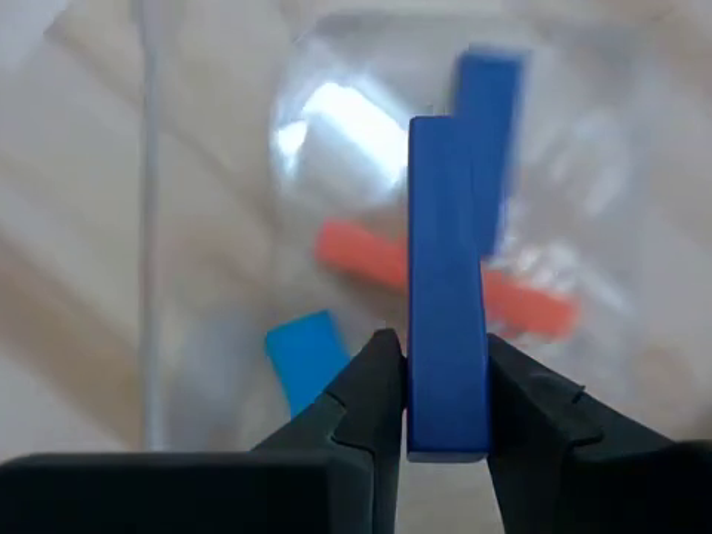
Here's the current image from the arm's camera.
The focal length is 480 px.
### Which of the two, the surface at [79, 244] or the orange bar located at [527, 304], is further from the camera?
The surface at [79, 244].

### whats closer to the camera the surface at [690, 60] or the surface at [389, 451]
Closer: the surface at [389, 451]

### distance from camera to the surface at [330, 328]?
The depth is 18.3 cm.

